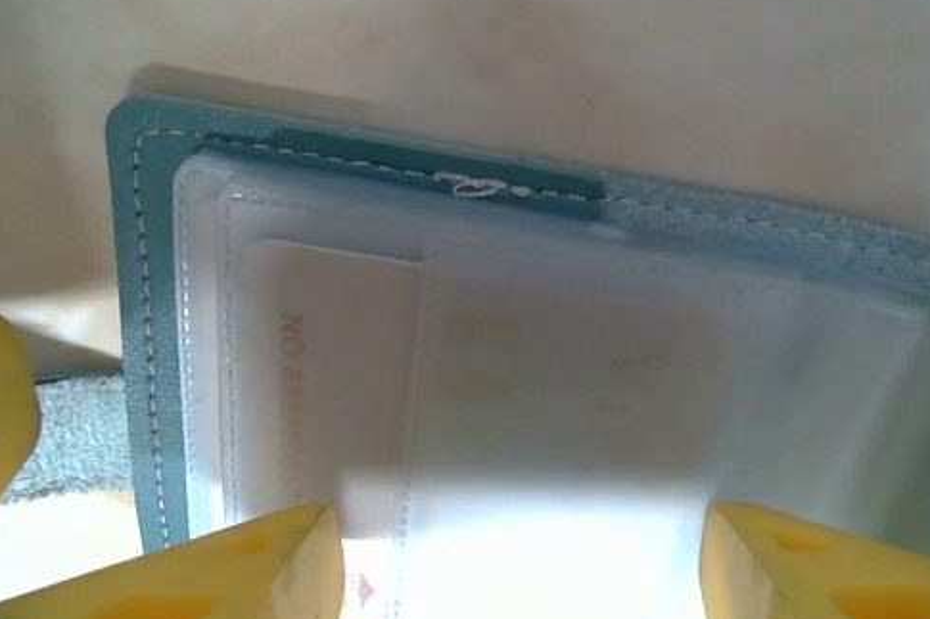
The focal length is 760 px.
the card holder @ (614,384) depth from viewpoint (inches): 4
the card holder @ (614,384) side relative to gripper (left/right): right
